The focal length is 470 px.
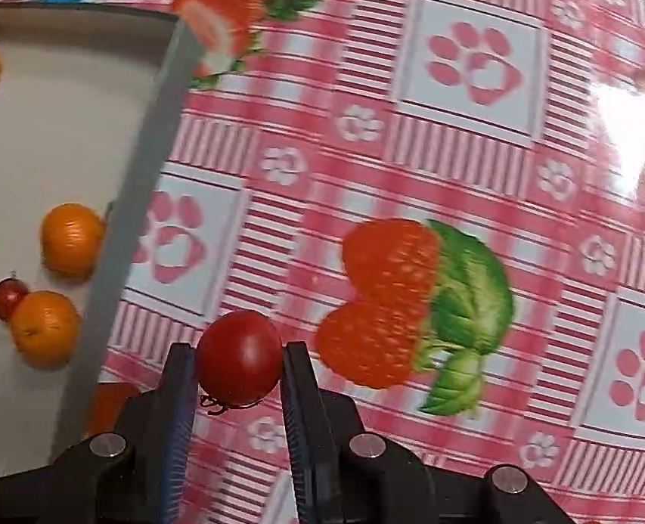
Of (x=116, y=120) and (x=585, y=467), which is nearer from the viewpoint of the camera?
(x=585, y=467)

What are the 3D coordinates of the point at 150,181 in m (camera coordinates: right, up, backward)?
(-0.081, 0.038, -0.207)

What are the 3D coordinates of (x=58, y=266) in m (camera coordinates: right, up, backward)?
(-0.122, -0.003, -0.192)

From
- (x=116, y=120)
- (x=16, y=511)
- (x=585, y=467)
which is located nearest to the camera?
(x=16, y=511)

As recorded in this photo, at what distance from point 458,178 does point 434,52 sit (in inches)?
2.48

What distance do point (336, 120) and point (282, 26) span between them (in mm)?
59

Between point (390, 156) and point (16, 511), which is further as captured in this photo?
point (390, 156)

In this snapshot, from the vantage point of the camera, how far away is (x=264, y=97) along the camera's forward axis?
0.212m

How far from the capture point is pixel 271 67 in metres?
0.213

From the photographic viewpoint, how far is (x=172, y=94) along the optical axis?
0.198m

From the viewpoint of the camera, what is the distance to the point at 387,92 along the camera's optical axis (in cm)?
20.7

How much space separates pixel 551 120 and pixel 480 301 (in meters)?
0.092

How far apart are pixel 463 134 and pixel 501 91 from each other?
3.1 cm

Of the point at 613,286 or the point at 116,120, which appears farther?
the point at 116,120

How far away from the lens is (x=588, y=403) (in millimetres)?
191

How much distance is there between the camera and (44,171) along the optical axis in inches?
8.74

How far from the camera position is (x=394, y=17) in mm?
208

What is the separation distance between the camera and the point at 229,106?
0.215 meters

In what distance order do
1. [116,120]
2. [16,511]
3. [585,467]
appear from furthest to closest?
[116,120] → [585,467] → [16,511]

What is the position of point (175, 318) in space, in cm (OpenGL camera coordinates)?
(-6.9, -2.8, -21.3)

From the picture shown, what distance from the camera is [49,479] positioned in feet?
0.207

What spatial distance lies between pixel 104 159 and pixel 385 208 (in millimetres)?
144

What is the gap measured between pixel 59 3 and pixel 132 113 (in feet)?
0.258
